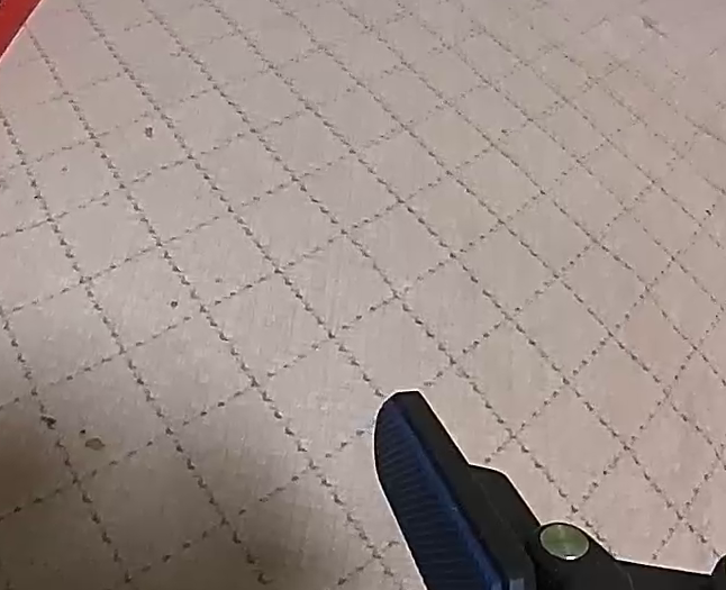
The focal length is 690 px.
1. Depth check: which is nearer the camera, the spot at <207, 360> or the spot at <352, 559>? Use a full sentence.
Checking the spot at <207, 360> against the spot at <352, 559>, the one with less depth is the spot at <352, 559>.
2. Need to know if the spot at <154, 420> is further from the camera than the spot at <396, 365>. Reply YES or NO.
NO
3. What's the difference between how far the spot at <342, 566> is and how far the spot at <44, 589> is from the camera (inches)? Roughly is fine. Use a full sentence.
From the camera, the spot at <342, 566> is more distant than the spot at <44, 589> by 1 inch.
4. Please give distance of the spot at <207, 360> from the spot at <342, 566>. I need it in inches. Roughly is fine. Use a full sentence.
The estimated distance from the spot at <342, 566> to the spot at <207, 360> is 3 inches.
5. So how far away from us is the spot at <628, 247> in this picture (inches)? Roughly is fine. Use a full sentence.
The depth at the spot at <628, 247> is 12 inches.
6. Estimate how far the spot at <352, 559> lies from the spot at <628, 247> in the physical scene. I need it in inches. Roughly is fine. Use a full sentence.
distance from the spot at <628, 247> to the spot at <352, 559> is roughly 7 inches
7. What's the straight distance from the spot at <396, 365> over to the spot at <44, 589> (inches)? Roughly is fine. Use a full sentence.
Measured in 3D, the distance from the spot at <396, 365> to the spot at <44, 589> is 5 inches.
